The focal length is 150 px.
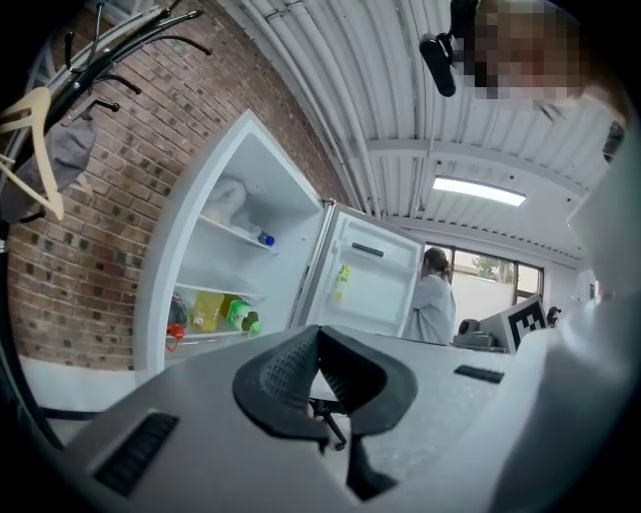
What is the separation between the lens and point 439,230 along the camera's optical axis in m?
2.83

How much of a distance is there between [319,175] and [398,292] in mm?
1474

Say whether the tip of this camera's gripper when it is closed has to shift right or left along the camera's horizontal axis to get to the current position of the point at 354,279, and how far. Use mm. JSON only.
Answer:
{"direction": "right", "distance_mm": 119}

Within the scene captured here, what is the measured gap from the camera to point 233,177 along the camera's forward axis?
502 millimetres

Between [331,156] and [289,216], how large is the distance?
1.41m

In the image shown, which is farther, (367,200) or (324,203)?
(367,200)

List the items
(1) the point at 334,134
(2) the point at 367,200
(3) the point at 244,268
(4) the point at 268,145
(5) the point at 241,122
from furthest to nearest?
(2) the point at 367,200 > (1) the point at 334,134 > (3) the point at 244,268 > (4) the point at 268,145 > (5) the point at 241,122

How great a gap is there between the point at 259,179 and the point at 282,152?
0.514 feet

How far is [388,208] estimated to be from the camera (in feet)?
10.07

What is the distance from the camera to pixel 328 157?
65.47 inches

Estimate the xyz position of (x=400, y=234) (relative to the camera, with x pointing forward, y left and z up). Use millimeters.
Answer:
(641, -362, 87)

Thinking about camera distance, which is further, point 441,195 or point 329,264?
point 441,195

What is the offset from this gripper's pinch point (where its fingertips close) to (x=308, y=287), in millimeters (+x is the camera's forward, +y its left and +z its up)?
(461, 53, -74)

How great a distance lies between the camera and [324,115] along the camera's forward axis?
3.781ft

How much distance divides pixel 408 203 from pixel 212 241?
3.17 m

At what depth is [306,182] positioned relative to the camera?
53.0 cm

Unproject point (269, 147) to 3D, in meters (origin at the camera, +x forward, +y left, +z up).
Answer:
(0.356, 0.140, 0.293)

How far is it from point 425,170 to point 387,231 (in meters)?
1.89

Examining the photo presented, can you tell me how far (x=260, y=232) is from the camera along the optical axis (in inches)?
25.74

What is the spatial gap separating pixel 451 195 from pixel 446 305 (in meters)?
2.34

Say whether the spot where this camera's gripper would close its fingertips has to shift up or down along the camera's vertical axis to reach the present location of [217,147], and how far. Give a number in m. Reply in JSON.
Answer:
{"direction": "up", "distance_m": 0.279}

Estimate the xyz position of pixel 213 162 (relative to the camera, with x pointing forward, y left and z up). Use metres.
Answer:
(0.248, 0.222, 0.190)

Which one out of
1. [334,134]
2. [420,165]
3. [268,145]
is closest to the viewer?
[268,145]

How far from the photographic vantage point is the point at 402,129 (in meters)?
1.34

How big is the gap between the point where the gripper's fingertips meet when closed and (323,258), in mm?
478

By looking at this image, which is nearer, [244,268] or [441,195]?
[244,268]

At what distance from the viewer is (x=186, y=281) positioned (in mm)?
547
